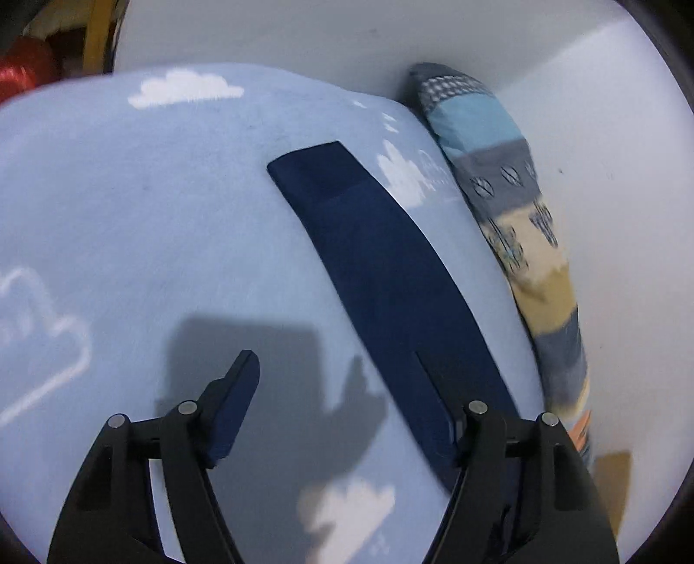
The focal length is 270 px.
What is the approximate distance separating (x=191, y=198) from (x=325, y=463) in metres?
0.175

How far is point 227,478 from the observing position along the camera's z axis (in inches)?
3.84

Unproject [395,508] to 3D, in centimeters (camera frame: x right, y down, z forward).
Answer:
(4.7, 16.8, 14.3)

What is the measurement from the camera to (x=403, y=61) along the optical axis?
359 mm

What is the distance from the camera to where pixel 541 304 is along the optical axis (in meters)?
0.415

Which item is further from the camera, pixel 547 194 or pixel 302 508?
pixel 547 194

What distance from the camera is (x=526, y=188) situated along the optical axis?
0.391 meters

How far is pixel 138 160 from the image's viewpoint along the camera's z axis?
0.115 m

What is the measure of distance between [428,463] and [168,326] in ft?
0.718

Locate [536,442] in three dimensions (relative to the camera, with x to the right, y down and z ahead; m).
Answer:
(0.062, 0.048, 0.052)

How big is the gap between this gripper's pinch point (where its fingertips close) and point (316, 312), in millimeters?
42

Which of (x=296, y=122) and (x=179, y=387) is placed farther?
(x=296, y=122)

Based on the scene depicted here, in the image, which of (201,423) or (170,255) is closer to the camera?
(201,423)

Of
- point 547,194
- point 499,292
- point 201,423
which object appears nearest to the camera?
point 201,423

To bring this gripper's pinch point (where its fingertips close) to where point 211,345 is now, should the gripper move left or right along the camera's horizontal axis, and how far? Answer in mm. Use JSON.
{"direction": "left", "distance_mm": 59}

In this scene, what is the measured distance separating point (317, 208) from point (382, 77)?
395 millimetres

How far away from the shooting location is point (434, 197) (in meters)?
0.360

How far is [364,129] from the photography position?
0.302m

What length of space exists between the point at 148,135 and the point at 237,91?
10.7 cm

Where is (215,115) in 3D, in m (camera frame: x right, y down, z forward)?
(-0.092, -0.133, 0.164)

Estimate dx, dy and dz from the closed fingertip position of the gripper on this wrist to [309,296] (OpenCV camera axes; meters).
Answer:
(-0.015, -0.027, 0.037)

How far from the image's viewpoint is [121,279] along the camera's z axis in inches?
3.75

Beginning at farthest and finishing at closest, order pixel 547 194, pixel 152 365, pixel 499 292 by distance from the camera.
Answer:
1. pixel 547 194
2. pixel 499 292
3. pixel 152 365

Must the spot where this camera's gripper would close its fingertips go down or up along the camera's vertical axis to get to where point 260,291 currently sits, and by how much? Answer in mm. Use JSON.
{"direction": "up", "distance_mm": 31}

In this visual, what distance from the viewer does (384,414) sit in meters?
0.171

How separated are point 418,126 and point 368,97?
0.141m

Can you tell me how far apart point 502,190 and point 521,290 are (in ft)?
0.669
